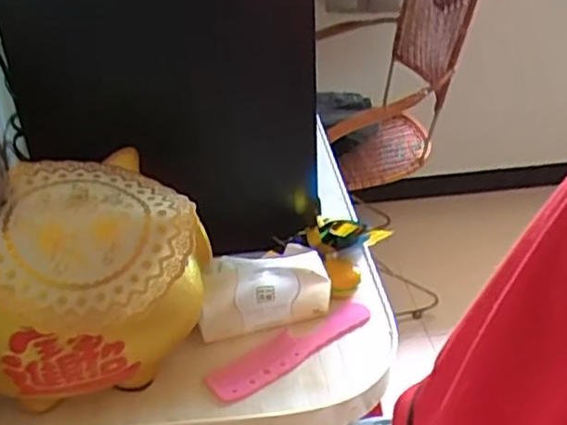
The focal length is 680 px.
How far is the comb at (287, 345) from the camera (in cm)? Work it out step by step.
Edges: (213, 394), (366, 307)
Physical size ~ 18.6 cm
Size in pixels = sqrt((366 - 213)**2 + (394 - 307)**2) = 176 px
Distance from the camera = focal length * physical size / size in pixels = 680 * 18.6 / 176 = 71.9 cm
